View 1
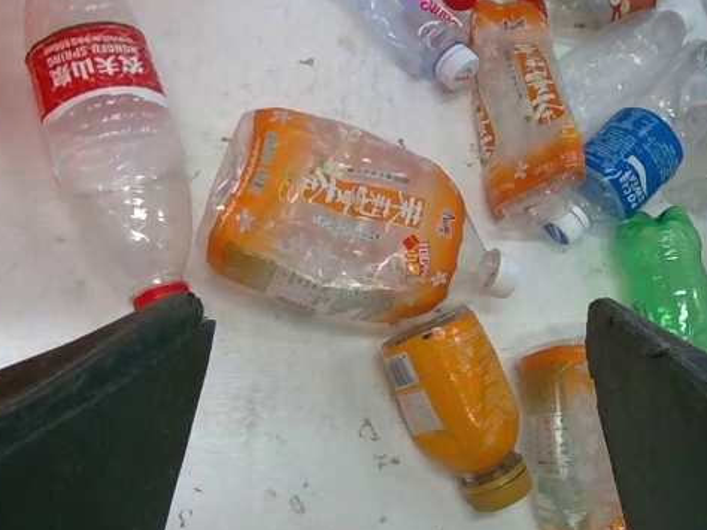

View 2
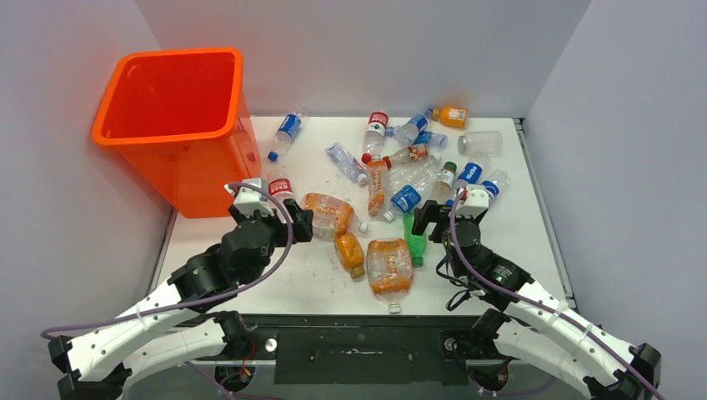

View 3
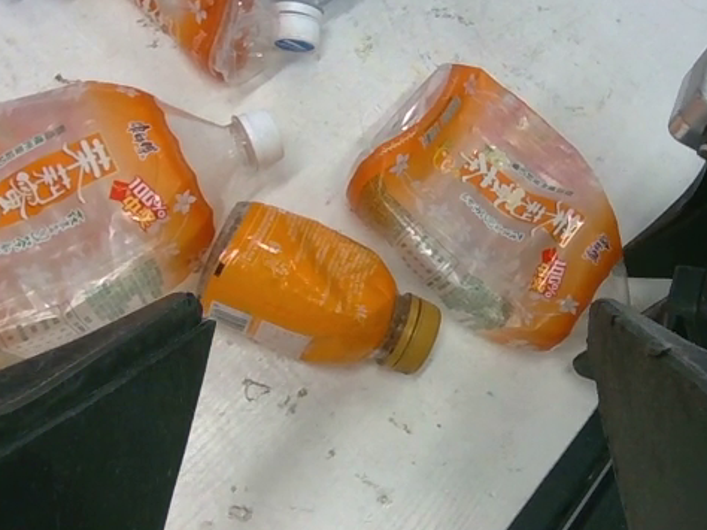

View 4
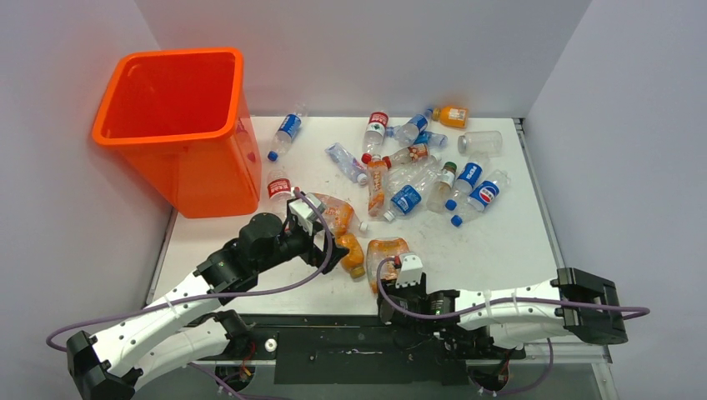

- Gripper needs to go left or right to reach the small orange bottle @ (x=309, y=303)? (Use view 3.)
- Left.
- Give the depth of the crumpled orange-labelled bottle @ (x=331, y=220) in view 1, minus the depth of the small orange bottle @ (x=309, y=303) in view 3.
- 75 millimeters.
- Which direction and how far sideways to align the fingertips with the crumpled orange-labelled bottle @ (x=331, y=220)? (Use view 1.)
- Left 45 millimeters.
